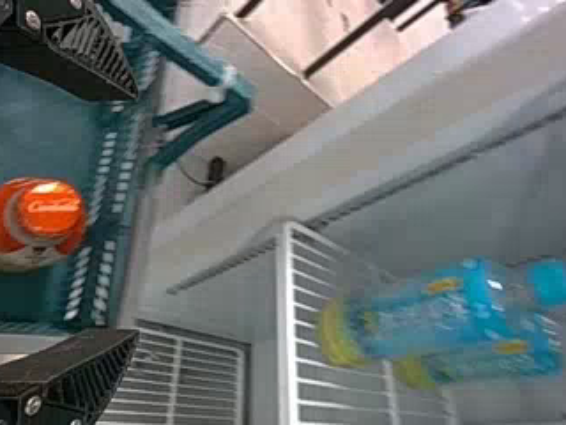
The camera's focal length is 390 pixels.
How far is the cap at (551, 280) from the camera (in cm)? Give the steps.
Actual size ≈ 3.2 cm
Edges: (551, 261), (551, 307)
Size in the image = 307 - 261 = 46 px
Distance = focal length · actual size / size in the image = 390 · 3.2 / 46 = 27.1 cm
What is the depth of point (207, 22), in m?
1.05
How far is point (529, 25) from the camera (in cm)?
24.5
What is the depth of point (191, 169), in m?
1.27
